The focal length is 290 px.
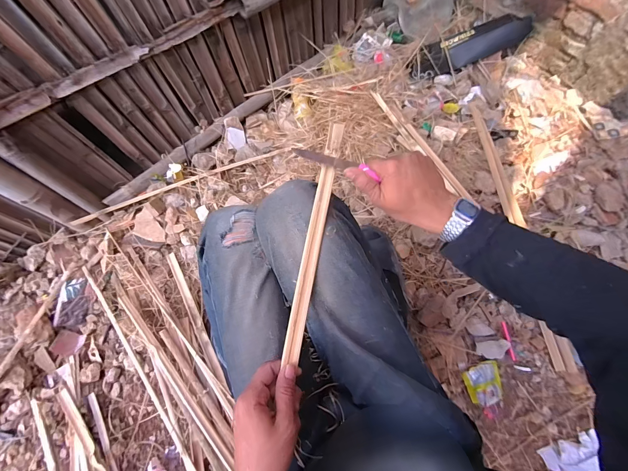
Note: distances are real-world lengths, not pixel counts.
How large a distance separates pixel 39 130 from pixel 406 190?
0.86 metres

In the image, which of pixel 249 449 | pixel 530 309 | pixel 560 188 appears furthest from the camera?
pixel 560 188

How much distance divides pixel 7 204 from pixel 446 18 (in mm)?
1524

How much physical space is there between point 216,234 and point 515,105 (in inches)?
41.52

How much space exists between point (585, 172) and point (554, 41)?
18.31 inches

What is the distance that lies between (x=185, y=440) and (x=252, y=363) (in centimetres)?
48.5

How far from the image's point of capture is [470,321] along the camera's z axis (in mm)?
768

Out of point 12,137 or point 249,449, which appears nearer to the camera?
point 249,449

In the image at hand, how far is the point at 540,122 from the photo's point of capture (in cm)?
95.0

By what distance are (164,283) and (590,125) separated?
140.0 centimetres

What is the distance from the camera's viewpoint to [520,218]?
803 mm

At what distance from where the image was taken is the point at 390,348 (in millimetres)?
396

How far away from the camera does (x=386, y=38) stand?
3.631 feet

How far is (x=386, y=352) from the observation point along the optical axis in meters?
0.39

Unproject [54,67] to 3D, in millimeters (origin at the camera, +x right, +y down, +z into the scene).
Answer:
(-571, -368, 647)

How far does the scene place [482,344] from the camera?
740mm

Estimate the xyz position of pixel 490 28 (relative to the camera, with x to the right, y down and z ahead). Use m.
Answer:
(0.599, -0.702, 0.997)

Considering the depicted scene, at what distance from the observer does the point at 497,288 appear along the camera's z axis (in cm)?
38.3

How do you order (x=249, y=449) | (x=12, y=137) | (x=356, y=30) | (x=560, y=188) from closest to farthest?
(x=249, y=449) < (x=12, y=137) < (x=560, y=188) < (x=356, y=30)

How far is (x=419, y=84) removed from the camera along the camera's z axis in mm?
1015

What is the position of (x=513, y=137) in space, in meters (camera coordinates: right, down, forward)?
(0.641, -0.313, 0.946)

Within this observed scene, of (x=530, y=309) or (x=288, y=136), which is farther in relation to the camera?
(x=288, y=136)

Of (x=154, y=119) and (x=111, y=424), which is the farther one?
(x=154, y=119)
